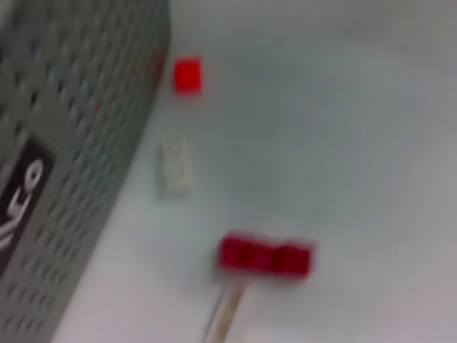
Not the length, the width: how wide is the long red block near (241, 253)? (in inches)

0.7 inches

Give the depth of the long red block near (241, 253) relative to the camera. (in inches)

9.7 inches

What's the span of the long red block near (241, 253) along its longest direction? (in inches)

2.1 inches

